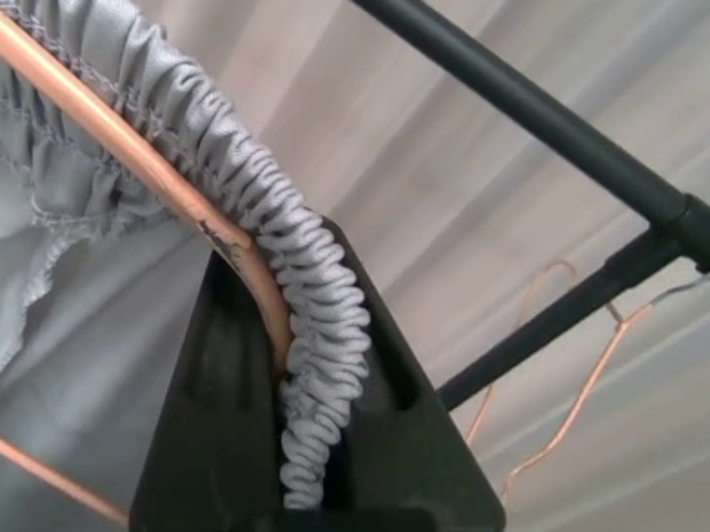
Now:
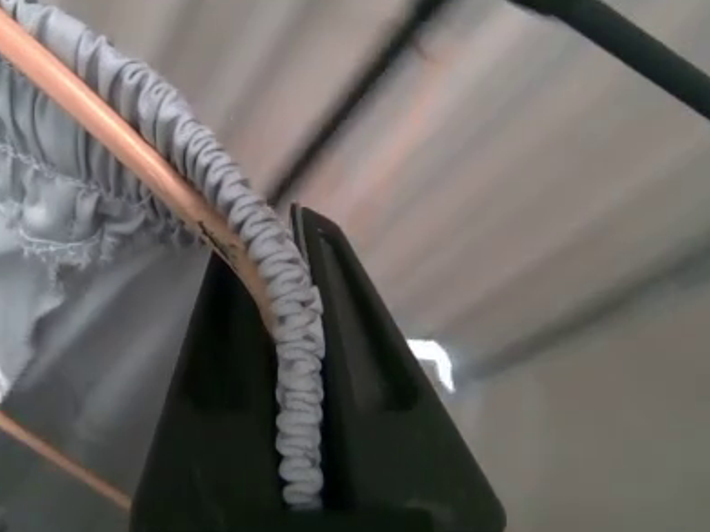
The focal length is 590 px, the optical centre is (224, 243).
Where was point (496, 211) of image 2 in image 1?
[637, 456]
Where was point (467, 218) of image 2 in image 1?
[601, 456]
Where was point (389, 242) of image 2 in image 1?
[507, 461]
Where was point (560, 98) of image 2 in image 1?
out of view
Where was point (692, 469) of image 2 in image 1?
out of view
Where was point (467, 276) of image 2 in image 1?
[595, 523]
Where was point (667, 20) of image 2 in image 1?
out of view
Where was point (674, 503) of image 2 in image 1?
out of view
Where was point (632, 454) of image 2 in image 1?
out of view
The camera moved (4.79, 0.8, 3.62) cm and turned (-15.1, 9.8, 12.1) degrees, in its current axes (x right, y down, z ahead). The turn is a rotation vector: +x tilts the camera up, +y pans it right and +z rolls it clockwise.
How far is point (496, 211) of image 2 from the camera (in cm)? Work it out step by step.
In image 1: (637, 456)
Lens distortion: too large to triangulate
Depth by eye ≈ 130.0 cm
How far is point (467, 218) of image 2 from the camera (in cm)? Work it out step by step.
In image 1: (601, 456)
Lens distortion: too large to triangulate
Depth by eye ≈ 133.6 cm
